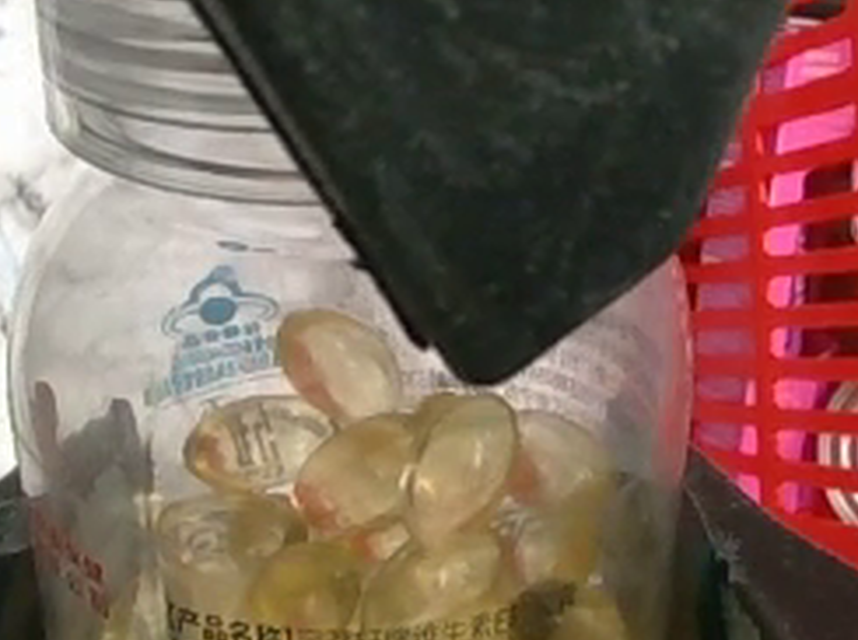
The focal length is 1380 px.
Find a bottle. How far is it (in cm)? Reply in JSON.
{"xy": [355, 585], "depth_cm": 8.5}
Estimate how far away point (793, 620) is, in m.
0.087
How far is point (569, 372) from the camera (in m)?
0.088
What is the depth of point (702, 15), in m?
0.055
